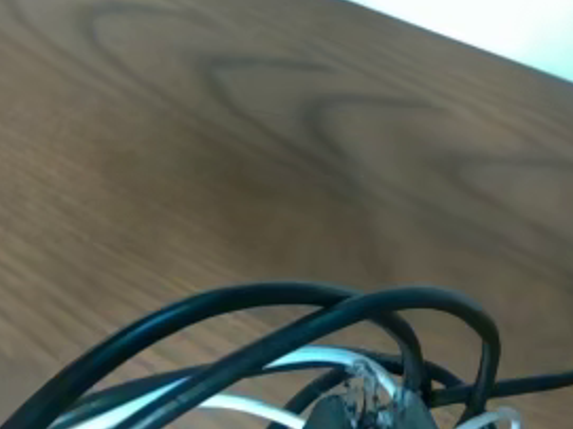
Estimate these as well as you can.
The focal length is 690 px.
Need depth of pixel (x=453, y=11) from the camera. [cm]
50.3cm
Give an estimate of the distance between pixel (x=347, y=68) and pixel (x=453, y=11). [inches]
3.5in
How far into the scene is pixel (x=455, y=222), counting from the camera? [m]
0.464m
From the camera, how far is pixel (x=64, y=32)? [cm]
56.5cm
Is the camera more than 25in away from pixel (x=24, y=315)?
no
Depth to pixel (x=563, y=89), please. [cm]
49.9cm
